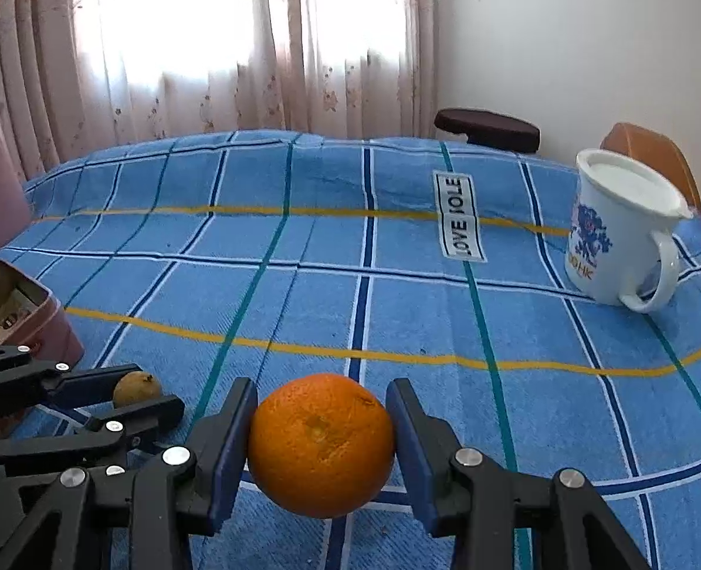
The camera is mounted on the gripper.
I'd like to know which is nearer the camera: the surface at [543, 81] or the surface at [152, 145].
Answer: The surface at [152, 145].
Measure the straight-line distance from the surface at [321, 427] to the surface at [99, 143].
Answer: 45.5 inches.
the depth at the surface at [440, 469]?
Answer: 2.8 inches.
